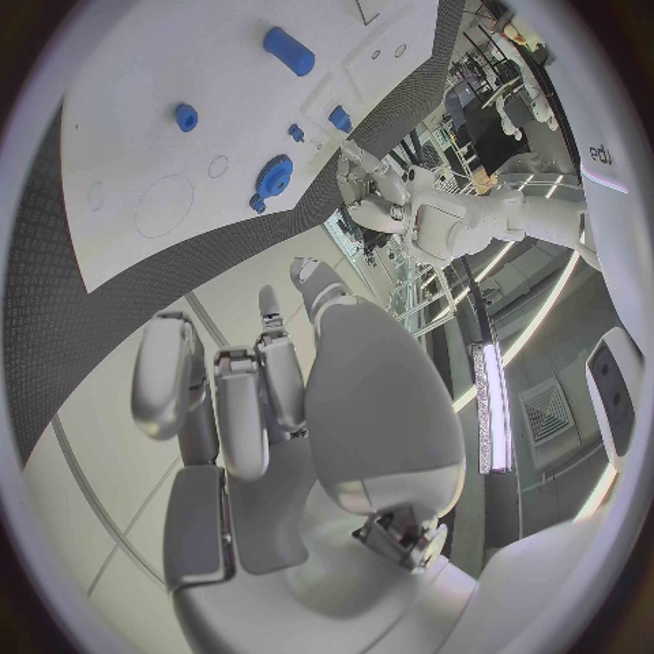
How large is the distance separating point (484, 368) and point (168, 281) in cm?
83.4

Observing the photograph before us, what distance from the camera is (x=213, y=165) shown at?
140mm

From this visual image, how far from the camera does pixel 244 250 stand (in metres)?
0.384

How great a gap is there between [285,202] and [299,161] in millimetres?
99

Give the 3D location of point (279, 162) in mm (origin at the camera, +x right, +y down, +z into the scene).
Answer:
(-55, -178, 209)

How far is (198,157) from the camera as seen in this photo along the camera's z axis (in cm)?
11.8

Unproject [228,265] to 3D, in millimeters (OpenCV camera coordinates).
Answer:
(-203, -108, 367)

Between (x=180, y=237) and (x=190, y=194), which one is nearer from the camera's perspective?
(x=190, y=194)

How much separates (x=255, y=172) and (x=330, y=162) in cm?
21.3

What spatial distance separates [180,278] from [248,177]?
6.79 inches

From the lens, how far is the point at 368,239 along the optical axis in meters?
1.571

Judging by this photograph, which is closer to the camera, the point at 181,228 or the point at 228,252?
the point at 181,228

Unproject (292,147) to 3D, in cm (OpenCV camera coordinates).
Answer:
(-3.9, -20.1, 20.9)

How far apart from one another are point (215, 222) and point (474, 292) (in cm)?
83.1

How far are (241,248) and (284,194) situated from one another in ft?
0.444

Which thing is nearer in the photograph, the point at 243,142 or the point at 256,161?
the point at 243,142

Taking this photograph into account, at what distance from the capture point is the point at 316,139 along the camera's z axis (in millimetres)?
226

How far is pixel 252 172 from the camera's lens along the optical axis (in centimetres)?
19.7

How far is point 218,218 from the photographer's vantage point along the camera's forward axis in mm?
219

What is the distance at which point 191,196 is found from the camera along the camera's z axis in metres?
0.148

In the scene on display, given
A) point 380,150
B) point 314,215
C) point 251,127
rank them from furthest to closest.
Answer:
point 314,215 > point 380,150 > point 251,127

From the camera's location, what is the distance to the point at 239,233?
308 mm

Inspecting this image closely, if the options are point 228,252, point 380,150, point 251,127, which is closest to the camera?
point 251,127
